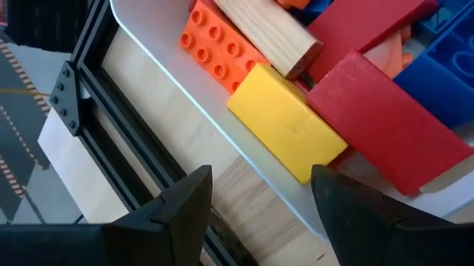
What's the real length of the red block seen at (386, 125), longest dimension? I need it in cm. Use a full sentence. The physical length of the red block seen at (386, 125) comes to roughly 5.8 centimeters.
Give me the range from the camera to the blue block seen at (437, 78). I need it in cm. Use a full sentence. Along the camera's viewing axis, the blue block seen at (437, 78) is 9.2 centimeters out.
Give me the depth of the red block seen at (386, 125). I need it in cm. Use a full sentence. The depth at the red block seen at (386, 125) is 9.7 centimeters.
How far is the blue block seen at (437, 78) located from the red block seen at (386, 125)? I need it in cm. Use a full sentence. The distance of the blue block seen at (437, 78) from the red block seen at (386, 125) is about 2.5 centimeters.
